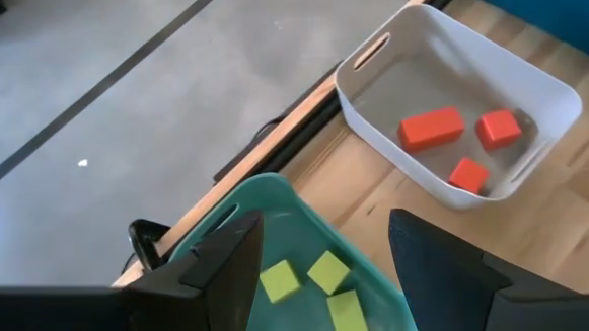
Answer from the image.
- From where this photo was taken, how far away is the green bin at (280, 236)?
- 35.5 cm.
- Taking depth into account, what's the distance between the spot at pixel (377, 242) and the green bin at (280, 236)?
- 10.3 cm.
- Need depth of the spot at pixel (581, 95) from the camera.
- 35.8 cm.
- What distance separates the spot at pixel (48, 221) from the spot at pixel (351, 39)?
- 152.8 cm.
